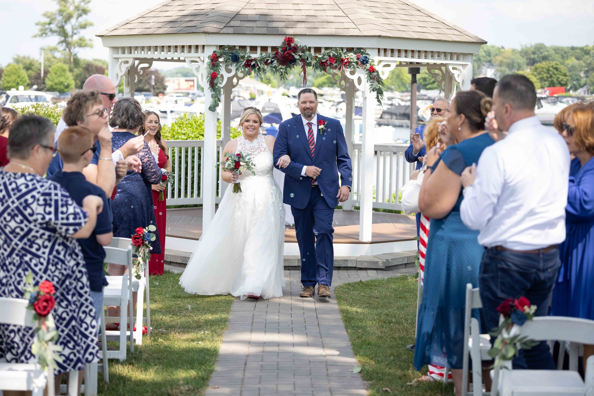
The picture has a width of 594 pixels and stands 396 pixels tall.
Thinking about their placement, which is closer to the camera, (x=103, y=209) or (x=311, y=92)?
(x=103, y=209)

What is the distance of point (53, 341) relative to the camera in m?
3.09

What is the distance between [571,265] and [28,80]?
72635mm

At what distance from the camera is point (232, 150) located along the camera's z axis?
725cm

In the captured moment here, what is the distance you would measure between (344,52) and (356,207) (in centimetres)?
470

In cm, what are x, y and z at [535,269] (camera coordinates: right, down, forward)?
(122, 37, 327)

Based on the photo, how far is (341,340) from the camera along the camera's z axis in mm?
5621

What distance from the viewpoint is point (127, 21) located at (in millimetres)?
9812

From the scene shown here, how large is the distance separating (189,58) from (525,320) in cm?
676

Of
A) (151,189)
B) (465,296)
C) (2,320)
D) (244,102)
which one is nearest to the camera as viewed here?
(2,320)

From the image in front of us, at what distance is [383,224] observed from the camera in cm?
1065

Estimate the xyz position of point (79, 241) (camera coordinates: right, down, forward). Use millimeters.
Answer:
(-1221, 242, 3578)

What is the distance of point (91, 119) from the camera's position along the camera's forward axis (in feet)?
13.2

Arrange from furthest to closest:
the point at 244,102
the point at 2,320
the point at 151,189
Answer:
the point at 244,102
the point at 151,189
the point at 2,320

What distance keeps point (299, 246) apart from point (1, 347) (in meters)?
4.06

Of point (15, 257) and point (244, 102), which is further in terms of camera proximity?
point (244, 102)

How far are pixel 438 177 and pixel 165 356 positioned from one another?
2710mm

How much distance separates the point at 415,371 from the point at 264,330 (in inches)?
63.1

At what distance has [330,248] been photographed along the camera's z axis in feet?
23.0

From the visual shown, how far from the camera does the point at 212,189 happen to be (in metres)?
8.80

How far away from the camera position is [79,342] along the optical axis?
11.3 feet

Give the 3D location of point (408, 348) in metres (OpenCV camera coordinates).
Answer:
(0.94, 1.26, 5.35)

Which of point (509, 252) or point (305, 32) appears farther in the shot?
point (305, 32)
